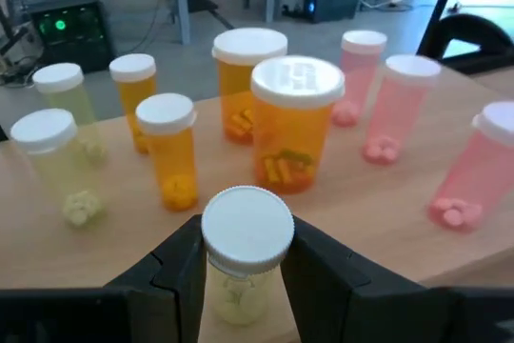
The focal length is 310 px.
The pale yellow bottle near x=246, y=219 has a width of 2.1 cm.
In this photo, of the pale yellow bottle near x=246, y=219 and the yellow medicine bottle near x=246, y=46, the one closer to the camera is the pale yellow bottle.
